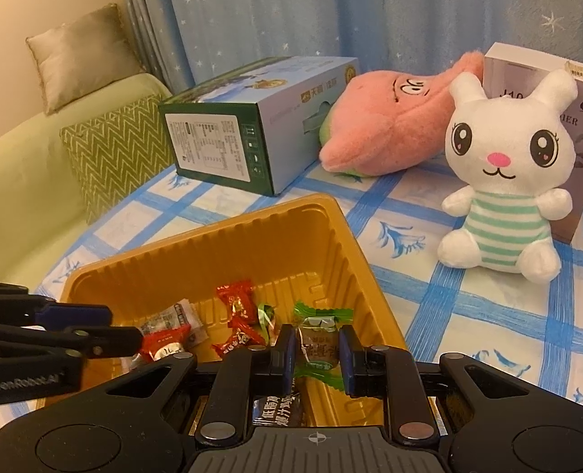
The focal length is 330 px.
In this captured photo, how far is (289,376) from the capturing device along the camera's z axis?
0.090 metres

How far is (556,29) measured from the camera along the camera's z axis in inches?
11.05

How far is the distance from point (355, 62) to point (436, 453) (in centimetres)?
58.0

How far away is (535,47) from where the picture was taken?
0.322 m

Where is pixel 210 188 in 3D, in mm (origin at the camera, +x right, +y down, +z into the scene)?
(-118, -69, 480)

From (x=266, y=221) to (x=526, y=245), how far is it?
224mm

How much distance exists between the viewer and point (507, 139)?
0.219 m

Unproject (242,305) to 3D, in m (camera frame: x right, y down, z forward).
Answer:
(-0.042, 0.057, 0.279)

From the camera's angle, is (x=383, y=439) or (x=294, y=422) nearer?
(x=383, y=439)

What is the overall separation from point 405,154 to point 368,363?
33.5cm

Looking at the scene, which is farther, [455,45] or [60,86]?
[60,86]

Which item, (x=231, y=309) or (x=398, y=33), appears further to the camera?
(x=398, y=33)

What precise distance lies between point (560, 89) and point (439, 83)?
14.3 centimetres

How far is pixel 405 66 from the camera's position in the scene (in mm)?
550

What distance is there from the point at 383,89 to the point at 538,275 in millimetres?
272

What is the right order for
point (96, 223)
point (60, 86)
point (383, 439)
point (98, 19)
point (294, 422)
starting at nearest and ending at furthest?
point (383, 439) → point (294, 422) → point (96, 223) → point (60, 86) → point (98, 19)

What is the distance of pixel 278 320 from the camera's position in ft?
0.919

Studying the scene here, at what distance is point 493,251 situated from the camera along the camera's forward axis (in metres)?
0.256

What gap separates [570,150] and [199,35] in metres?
1.168

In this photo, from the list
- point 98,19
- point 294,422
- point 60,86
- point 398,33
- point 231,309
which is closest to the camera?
point 294,422

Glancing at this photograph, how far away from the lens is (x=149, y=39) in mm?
1139

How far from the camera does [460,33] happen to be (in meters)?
0.459

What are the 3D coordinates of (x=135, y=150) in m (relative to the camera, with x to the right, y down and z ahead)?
(-0.547, -0.301, 1.070)
